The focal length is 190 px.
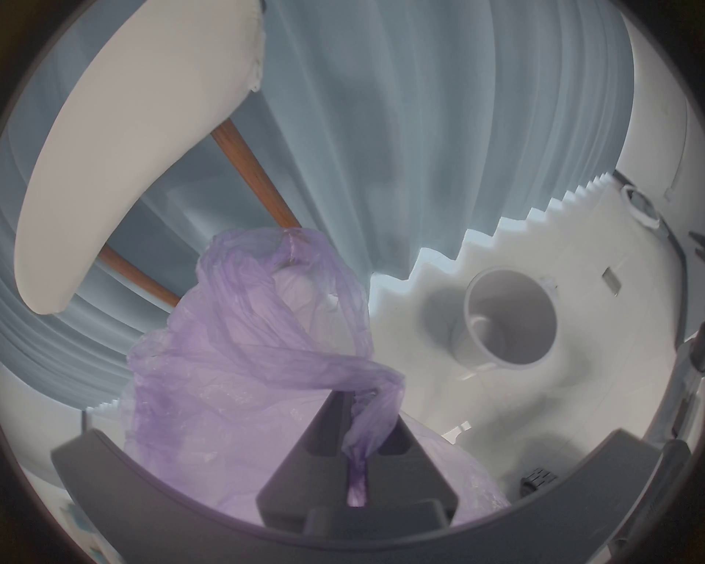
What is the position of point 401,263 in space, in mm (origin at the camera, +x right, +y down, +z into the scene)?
(153, -61, 584)

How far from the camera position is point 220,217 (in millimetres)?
302

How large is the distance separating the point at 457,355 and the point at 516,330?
18.8 centimetres

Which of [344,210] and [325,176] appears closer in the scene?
[325,176]

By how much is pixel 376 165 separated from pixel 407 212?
127 mm

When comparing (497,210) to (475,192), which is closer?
(475,192)

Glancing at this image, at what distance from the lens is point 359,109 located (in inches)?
10.24

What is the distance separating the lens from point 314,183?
311 millimetres

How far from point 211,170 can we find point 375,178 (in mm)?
318

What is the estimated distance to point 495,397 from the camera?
0.430 m

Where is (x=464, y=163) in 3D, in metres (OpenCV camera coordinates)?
(0.268, -0.285, 0.369)

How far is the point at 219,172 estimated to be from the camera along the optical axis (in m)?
0.251

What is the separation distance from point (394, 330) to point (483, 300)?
0.293 metres

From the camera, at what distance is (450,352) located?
1.733 ft

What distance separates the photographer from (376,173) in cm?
36.7

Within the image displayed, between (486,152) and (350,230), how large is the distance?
38.8cm

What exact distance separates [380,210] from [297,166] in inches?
9.54

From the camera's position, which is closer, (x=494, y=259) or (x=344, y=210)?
(x=344, y=210)

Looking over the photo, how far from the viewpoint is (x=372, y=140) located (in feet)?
1.000

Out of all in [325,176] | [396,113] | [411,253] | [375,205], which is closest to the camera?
[396,113]

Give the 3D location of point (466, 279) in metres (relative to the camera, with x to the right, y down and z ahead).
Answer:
(0.436, -0.009, 0.661)

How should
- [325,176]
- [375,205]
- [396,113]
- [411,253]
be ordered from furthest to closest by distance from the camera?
[411,253] → [375,205] → [325,176] → [396,113]

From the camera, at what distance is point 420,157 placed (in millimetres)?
414
